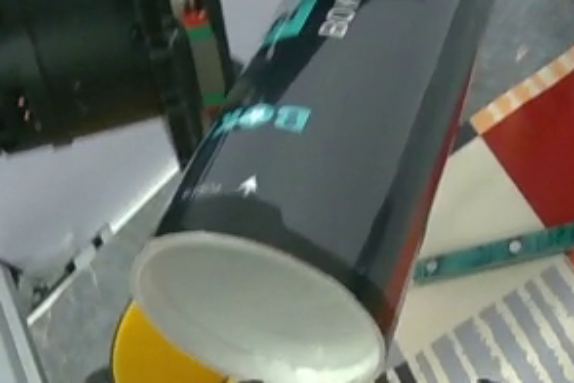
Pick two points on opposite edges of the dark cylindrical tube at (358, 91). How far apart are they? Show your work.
True span: about 5.9 cm
Endpoints: (252, 60), (455, 121)
Span in pixels = sqrt((455 - 252)^2 + (121 - 60)^2) = 212 px
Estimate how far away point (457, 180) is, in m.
0.428
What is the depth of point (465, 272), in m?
0.401
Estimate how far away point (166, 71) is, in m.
0.234
